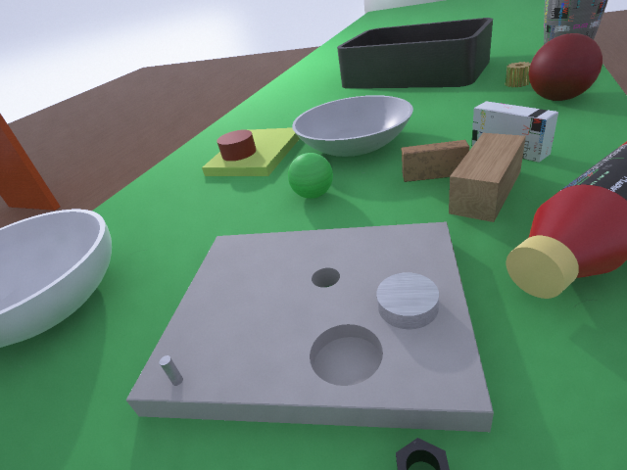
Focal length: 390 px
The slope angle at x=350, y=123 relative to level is 36 deg.
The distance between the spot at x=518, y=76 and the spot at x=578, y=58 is 10 cm.
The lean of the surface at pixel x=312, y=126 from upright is 39 deg.
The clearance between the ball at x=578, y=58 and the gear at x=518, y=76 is 3 cm.
